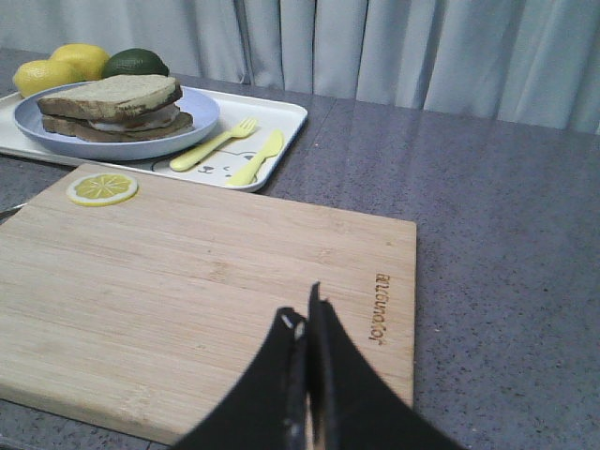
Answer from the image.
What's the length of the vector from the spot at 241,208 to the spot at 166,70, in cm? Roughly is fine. 35cm
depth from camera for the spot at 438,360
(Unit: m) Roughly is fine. 0.30m
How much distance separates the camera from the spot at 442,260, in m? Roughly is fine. 0.40m
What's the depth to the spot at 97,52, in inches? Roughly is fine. 26in
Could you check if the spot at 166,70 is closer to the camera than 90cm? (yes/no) Yes
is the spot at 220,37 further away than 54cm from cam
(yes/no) Yes
